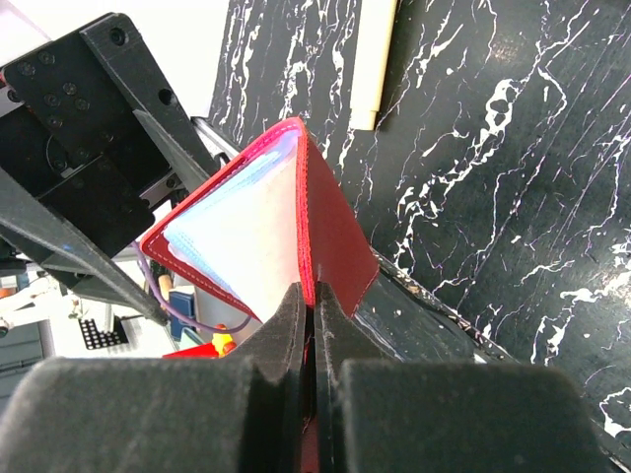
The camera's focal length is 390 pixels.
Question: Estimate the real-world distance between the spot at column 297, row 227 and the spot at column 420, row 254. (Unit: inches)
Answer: 11.2 inches

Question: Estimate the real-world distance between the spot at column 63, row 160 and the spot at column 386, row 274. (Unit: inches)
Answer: 12.8 inches

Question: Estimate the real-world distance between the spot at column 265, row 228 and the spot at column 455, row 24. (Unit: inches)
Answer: 12.2 inches

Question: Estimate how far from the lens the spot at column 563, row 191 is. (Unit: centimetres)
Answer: 28.8 centimetres

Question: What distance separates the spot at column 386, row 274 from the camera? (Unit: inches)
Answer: 16.9 inches

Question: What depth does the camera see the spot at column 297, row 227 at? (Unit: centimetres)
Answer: 13.2 centimetres

